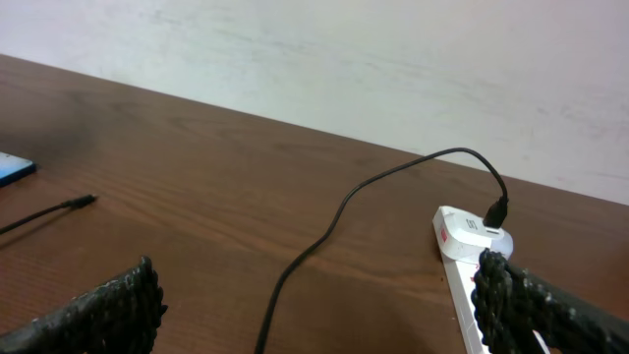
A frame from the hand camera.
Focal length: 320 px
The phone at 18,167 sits 17.0 inches from the gripper's fingertips.
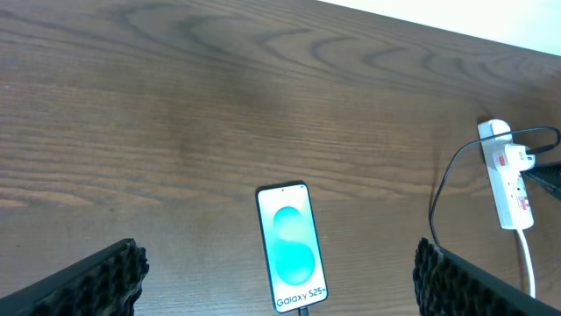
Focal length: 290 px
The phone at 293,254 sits 11.6 inches from the gripper's fingertips.
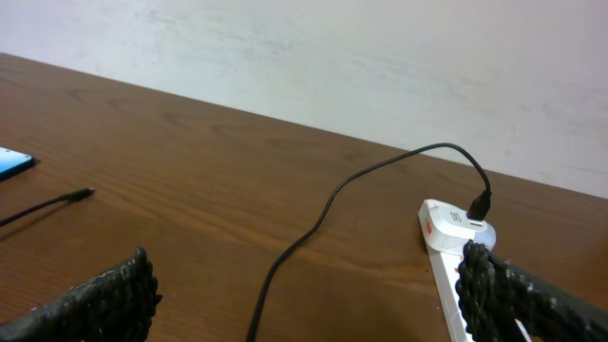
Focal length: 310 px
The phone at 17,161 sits 16.9 inches from the gripper's fingertips.
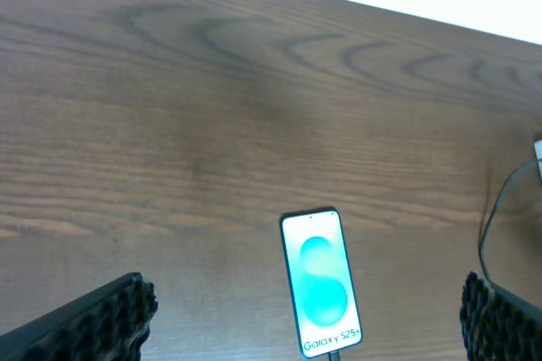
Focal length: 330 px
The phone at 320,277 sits 11.5 inches from the gripper's fingertips.
